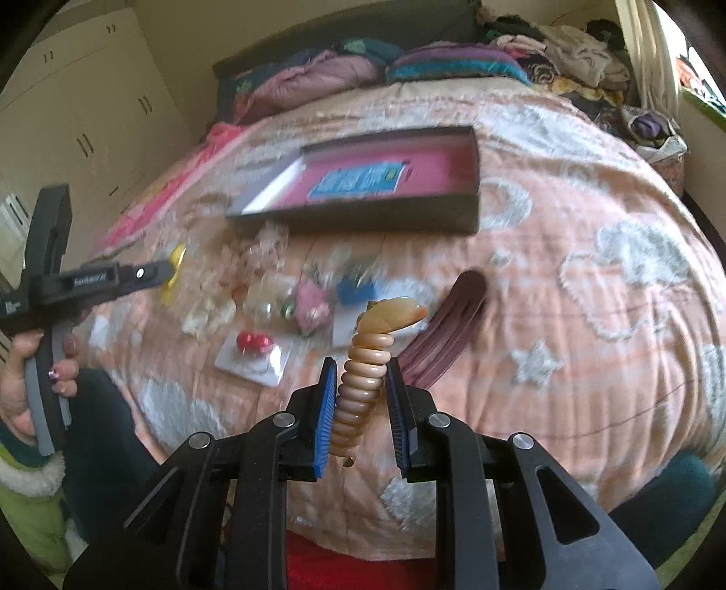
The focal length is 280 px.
<question>Give the depth of pixel (430, 466) relative to the camera. I need it in inches. Tell me briefly.</question>
<answer>Somewhere near 2.4 inches.</answer>
<question>What's the z-distance of pixel (347, 180) from the camera, in inches? Answer in a sentence.</question>
<answer>The depth is 14.0 inches.</answer>
<question>Could you estimate how far pixel (546, 290) is from the camera, in inches? Tell me briefly.</question>
<answer>Roughly 7.0 inches from the viewpoint.</answer>
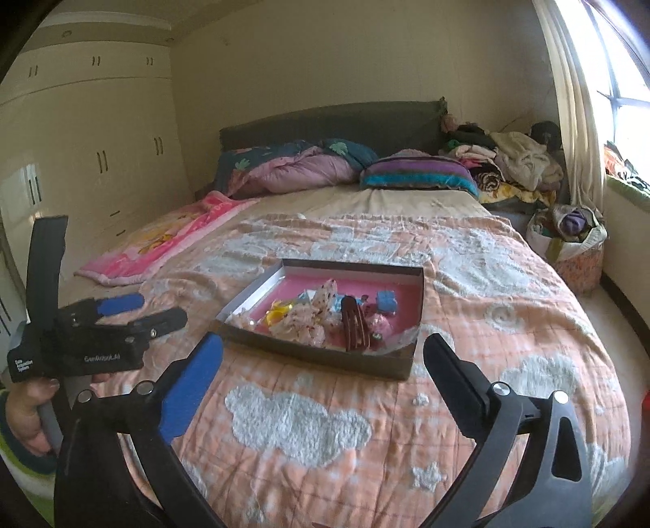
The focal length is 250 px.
<question>Give the depth of pixel (492, 99) relative to the camera. I need it in inches. Tell me briefly.</question>
<answer>Somewhere near 57.4 inches.</answer>
<question>What's the z-distance of pixel (398, 328) from the camera, in inches? Answer in a sentence.</question>
<answer>The depth is 13.8 inches.</answer>
<question>Could you estimate how far pixel (505, 127) is from the camera, in inches? Tell me briefly.</question>
<answer>Roughly 59.1 inches from the viewpoint.</answer>
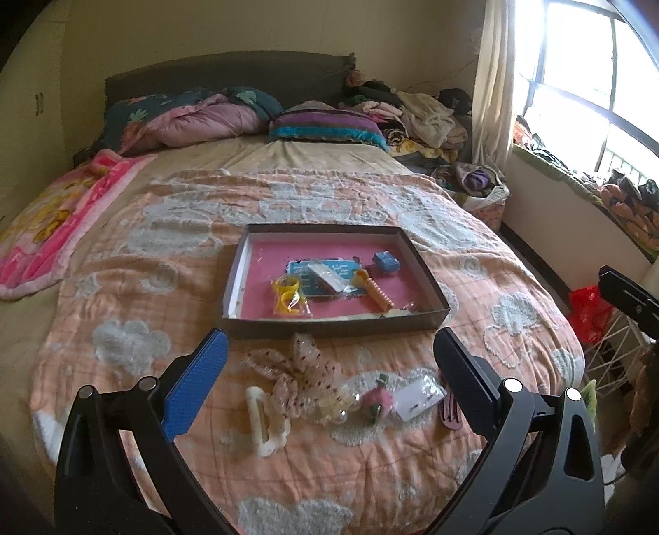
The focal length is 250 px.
<question>Give the depth of pixel (379, 468) relative to the camera. I need it in inches. Tell me briefly.</question>
<answer>Somewhere near 7.7 inches.</answer>
<question>What's the z-distance of pixel (331, 126) from the camera, in inches? Answer in a sentence.</question>
<answer>The depth is 44.9 inches.</answer>
<question>Could you estimate how far pixel (438, 379) is from the camera, in inches? Tell me briefly.</question>
<answer>Roughly 11.1 inches from the viewpoint.</answer>
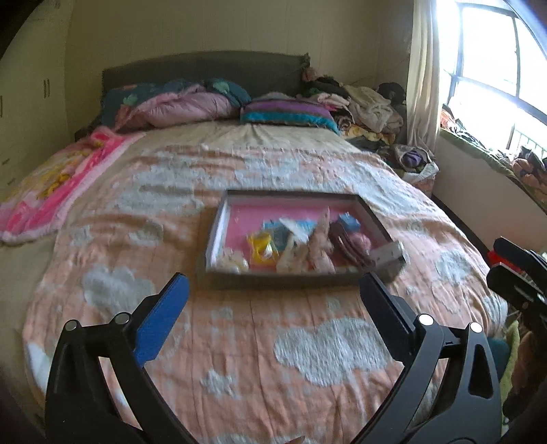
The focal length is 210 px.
<question>Give the depth of pixel (273, 310) relative to the camera. I need it in inches. Tell me briefly.</question>
<answer>Somewhere near 10.0 inches.</answer>
<question>What's the z-distance of pixel (137, 146) from the camera, in inches? Answer in a sentence.</question>
<answer>The depth is 31.9 inches.</answer>
<question>Could you estimate how far pixel (382, 117) is from the camera, in inches? Tell me briefly.</question>
<answer>Roughly 58.1 inches from the viewpoint.</answer>
